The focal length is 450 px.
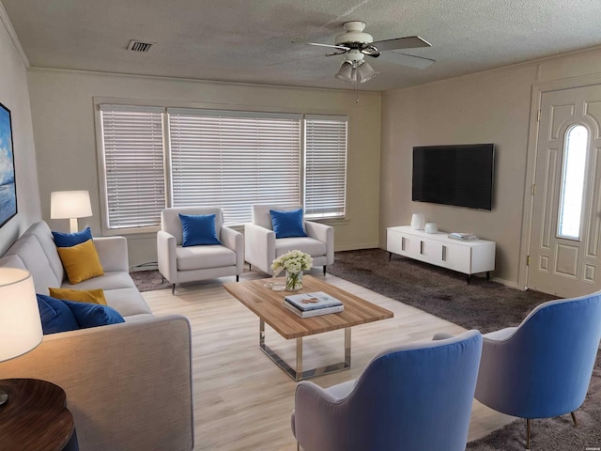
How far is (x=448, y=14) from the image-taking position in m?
3.29

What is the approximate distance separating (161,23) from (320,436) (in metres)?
3.13

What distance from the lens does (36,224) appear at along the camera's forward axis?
4012mm

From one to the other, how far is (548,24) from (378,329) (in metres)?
2.82

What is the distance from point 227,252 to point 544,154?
12.0 ft

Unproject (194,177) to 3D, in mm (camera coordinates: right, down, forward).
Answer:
(-1445, -661, 6211)

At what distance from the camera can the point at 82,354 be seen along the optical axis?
1.94m

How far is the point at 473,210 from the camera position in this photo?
5.82 meters

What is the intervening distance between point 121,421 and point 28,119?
4130 mm

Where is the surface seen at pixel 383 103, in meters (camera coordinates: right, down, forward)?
(1.33, -1.95, 7.28)

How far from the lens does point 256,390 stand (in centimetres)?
295

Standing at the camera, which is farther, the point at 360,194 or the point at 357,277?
the point at 360,194

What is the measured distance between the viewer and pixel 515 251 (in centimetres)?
529

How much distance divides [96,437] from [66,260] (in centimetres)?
221

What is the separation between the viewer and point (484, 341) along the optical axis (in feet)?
7.64

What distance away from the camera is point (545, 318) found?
6.79 feet

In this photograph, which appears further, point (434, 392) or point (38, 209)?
point (38, 209)

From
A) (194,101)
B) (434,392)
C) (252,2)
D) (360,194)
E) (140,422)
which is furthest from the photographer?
(360,194)

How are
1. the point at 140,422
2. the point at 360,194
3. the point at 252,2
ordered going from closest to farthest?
the point at 140,422 → the point at 252,2 → the point at 360,194

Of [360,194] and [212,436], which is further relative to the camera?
[360,194]

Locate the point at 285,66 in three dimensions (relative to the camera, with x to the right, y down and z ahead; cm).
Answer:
(-17, -179, 510)

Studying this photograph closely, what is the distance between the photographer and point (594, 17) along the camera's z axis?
337 cm

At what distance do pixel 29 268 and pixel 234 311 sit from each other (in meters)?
2.04
